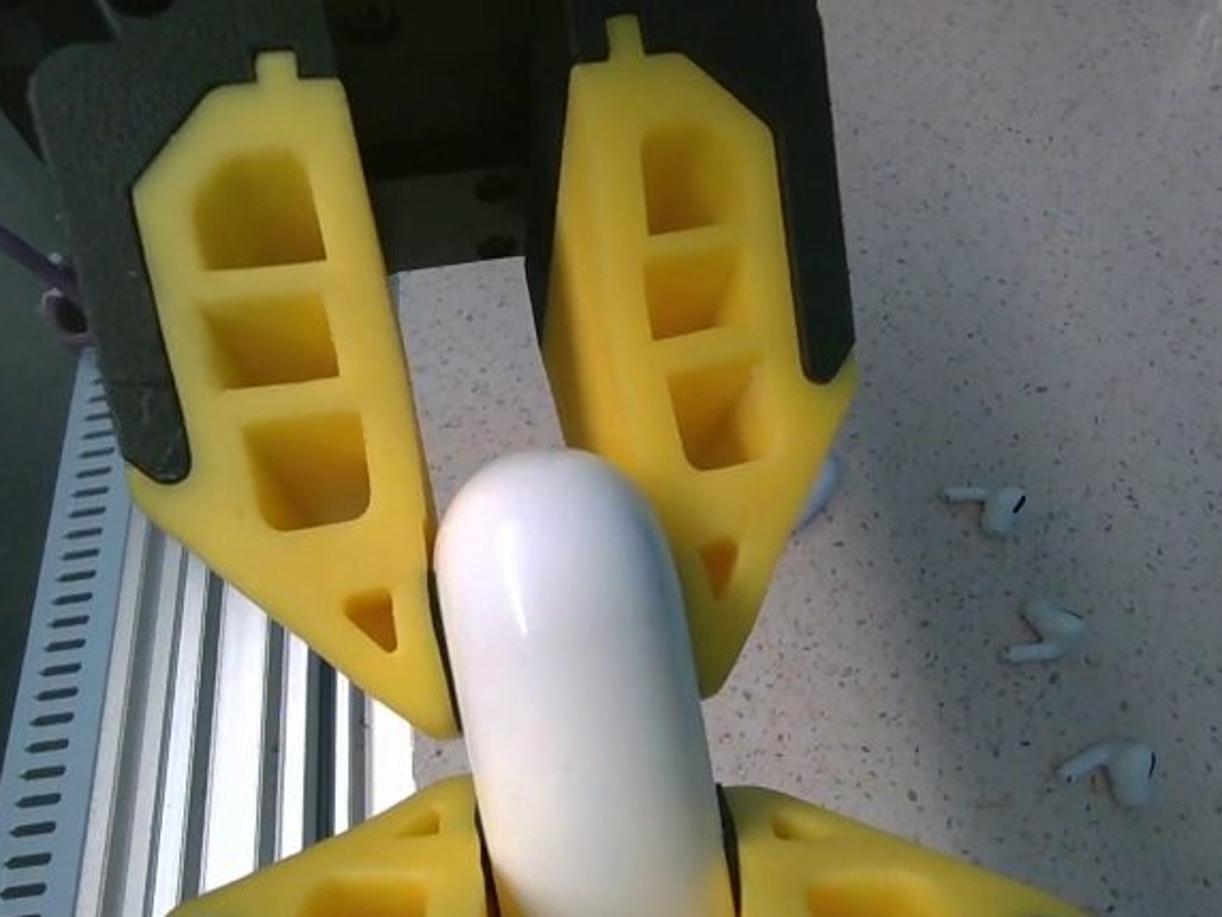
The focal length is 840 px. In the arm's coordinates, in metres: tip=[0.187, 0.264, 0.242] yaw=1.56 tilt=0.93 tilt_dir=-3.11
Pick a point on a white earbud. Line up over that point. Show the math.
White earbud: pixel (1126, 759)
Going straight down, the gripper lands at: (618, 832)
Offset right in the image ≈ 0.172 m
Offset up in the image ≈ 0.046 m
Image right, in the arm's axes = (cos(yaw), sin(yaw)) = (cos(1.56), sin(1.56)) = (0.011, 1.000)
Image up, in the arm's axes = (-sin(yaw), cos(yaw)) = (-1.000, 0.011)
Move = offset right · image right + offset up · image up = 0.172 · (0.011, 1.000) + 0.046 · (-1.000, 0.011) = (-0.044, 0.173) m
New position = tip + move = (0.187, 0.264) + (-0.044, 0.173) = (0.143, 0.437) m
Length of the move = √((-0.044)² + 0.173²) = 0.179 m
Lined up already (within 0.02 m)? 0.179 ≥ 0.02, so no
